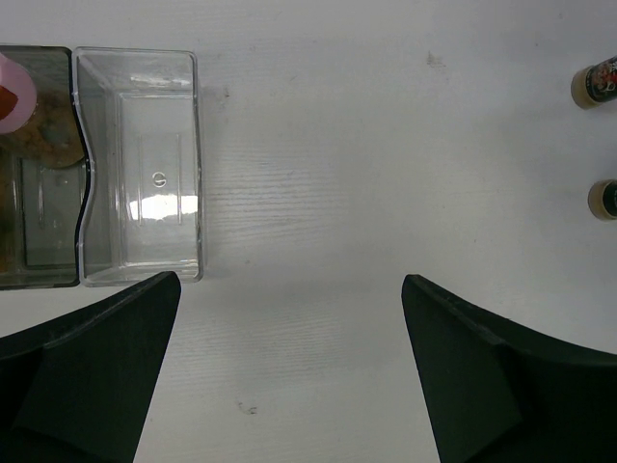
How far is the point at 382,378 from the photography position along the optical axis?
34.1 centimetres

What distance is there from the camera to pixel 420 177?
1.131ft

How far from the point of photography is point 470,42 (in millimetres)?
350

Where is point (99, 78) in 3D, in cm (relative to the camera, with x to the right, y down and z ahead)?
(-15.7, -12.2, 28.5)

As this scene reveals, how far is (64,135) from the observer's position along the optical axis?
0.277 m

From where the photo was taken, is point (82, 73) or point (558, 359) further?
point (82, 73)

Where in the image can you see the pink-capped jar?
(14, 92)

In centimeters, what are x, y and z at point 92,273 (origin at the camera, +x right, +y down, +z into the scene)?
(-14.8, 2.5, 26.0)

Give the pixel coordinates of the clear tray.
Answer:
(140,164)

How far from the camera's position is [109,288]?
0.310m

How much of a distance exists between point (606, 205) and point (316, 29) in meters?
0.315

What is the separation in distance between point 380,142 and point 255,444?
11.37 inches

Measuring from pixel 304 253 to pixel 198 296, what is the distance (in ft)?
0.321

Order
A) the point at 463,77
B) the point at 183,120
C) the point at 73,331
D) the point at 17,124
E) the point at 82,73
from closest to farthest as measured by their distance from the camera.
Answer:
1. the point at 73,331
2. the point at 17,124
3. the point at 82,73
4. the point at 183,120
5. the point at 463,77

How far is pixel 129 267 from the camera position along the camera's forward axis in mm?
313

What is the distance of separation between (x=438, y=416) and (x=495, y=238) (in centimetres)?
28.7

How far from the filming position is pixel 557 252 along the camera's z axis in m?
0.363

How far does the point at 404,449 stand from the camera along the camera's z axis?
0.344m

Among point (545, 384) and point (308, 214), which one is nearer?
point (545, 384)
